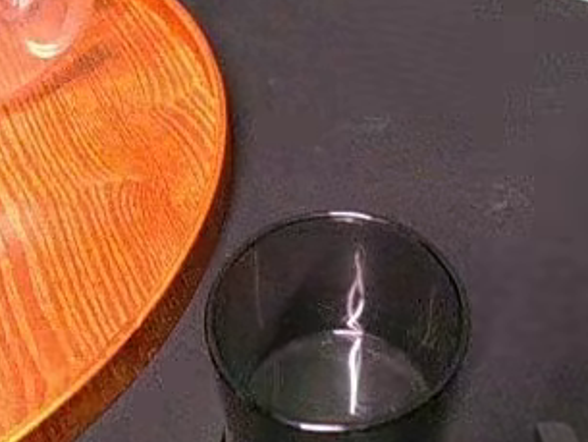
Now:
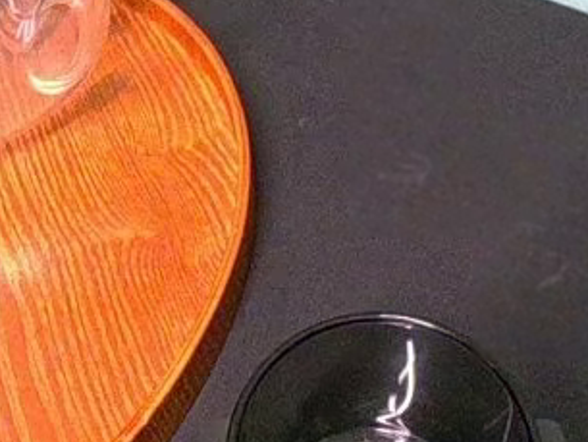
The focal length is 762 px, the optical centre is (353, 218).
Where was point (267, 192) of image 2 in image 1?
[242, 140]
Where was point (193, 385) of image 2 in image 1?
[180, 297]
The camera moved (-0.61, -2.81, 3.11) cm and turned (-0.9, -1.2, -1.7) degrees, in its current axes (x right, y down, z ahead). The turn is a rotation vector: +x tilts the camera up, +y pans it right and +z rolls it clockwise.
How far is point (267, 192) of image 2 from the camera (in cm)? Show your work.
Match in image 1: (242, 140)
Lens distortion: small
Without the rotation = (242, 140) rotated by (0.9, 1.2, 1.7) degrees = (261, 125)
Shift in y = 125 − 192 = -67 px
Pixels from centre = 125 − 218 = -93 px
Depth = (focal length × move down − pixels from centre × move ahead) ÷ shift = (762 × (-2.81) − (-93) × 3.11) ÷ (-67) = (-2141.22 − (-289.23)) ÷ (-67) = -1851.99 ÷ (-67) = 27.6 cm
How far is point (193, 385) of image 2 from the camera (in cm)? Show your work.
Match in image 1: (180, 297)
Lens distortion: small
Without the rotation = (180, 297) rotated by (0.9, 1.2, 1.7) degrees = (195, 280)
Shift in y = 280 − 385 = -105 px
Pixels from centre = 280 − 218 = 62 px
Depth = (focal length × move down − pixels from centre × move ahead) ÷ shift = (762 × (-2.81) − 62 × 3.11) ÷ (-105) = (-2141.22 − 192.82) ÷ (-105) = -2334.04 ÷ (-105) = 22.2 cm
